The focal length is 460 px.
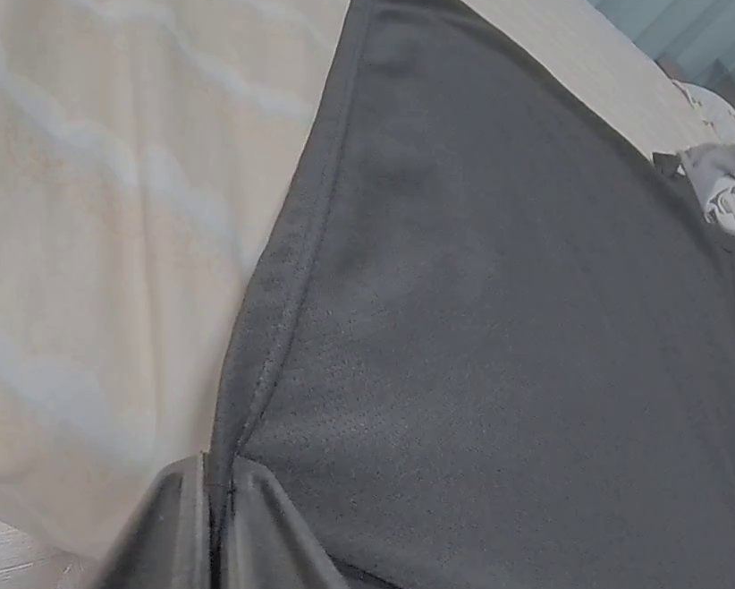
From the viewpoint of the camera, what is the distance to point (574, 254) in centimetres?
28.3

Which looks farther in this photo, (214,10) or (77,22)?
(214,10)

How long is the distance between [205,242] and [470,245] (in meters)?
0.13

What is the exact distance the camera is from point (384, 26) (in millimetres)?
268

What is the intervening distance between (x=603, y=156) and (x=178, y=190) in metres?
0.37

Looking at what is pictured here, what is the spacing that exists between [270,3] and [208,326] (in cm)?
19.8

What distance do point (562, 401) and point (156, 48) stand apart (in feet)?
0.78

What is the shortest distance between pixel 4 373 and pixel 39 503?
0.157 ft

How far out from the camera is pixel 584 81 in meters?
0.55

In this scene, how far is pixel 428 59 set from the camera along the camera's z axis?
277 mm

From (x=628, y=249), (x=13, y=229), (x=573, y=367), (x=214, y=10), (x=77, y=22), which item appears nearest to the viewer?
(x=13, y=229)

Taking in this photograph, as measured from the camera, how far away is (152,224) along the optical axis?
0.13 meters

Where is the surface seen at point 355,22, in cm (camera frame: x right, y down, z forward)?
(0.1, -16.0, 25.4)

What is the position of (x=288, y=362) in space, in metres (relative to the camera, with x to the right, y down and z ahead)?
(-0.023, 0.021, 0.139)

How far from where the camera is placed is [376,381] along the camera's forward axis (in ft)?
0.52

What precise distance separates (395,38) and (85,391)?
0.864ft

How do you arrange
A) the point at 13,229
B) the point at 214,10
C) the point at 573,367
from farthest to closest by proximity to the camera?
the point at 573,367
the point at 214,10
the point at 13,229

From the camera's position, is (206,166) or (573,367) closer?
(206,166)

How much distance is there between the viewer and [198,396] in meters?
0.12

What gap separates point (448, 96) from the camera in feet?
0.88

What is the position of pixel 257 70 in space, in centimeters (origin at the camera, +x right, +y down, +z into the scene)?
(-4.6, -10.2, 19.2)

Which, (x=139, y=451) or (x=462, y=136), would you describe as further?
(x=462, y=136)

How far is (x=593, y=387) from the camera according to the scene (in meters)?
0.24
